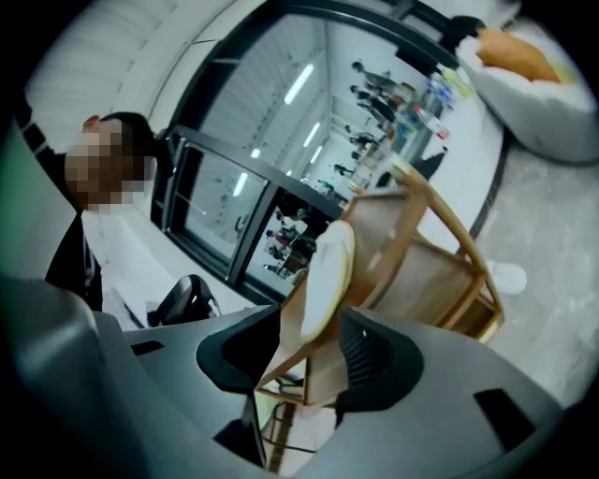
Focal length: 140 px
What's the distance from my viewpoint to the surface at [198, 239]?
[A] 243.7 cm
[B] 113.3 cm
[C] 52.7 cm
B

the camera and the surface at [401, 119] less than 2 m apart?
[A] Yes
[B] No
A

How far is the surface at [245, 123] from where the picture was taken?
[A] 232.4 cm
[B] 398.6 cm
A

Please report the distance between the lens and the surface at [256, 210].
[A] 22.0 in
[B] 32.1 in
B

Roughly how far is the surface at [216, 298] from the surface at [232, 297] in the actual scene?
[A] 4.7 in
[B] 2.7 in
A

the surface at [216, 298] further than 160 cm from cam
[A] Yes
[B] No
B

